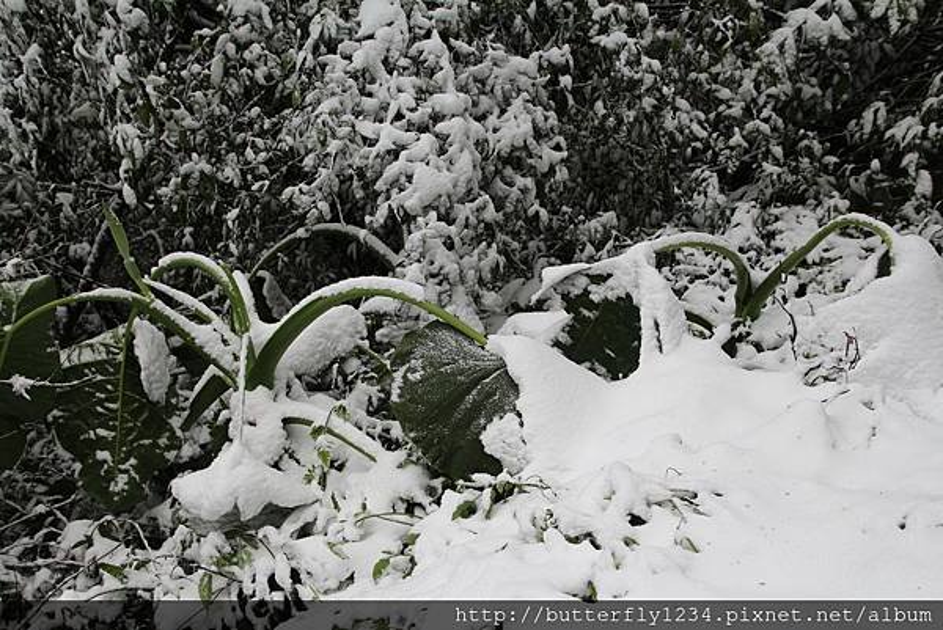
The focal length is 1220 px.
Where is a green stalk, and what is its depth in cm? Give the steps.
Position in the image: (319, 308)
Edge pixels: (260, 352), (458, 318)
Apparent span = √((458 - 260)² + (352 - 318)²) = 201 px
Actual span ≈ 46.3 cm
Distance from the camera = focal length · actual span / apparent span = 1220 · 46.3 / 201 = 281.0 cm
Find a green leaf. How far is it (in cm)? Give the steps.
Position in the image: (112, 420)
Edge pixels: (96, 338), (131, 506)
Apparent span = √((131 - 96)² + (506 - 338)²) = 172 px
Actual span ≈ 41.1 cm
Distance from the camera = focal length · actual span / apparent span = 1220 · 41.1 / 172 = 291.5 cm
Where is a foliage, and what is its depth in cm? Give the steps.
Position in the image: (450, 398)
Edge pixels: (429, 324), (472, 472)
Apparent span = √((472 - 429)² + (472 - 324)²) = 154 px
Actual span ≈ 33.8 cm
Distance from the camera = focal length · actual span / apparent span = 1220 · 33.8 / 154 = 267.8 cm
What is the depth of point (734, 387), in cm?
251.9
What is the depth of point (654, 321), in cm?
270.7
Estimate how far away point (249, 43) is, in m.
3.680
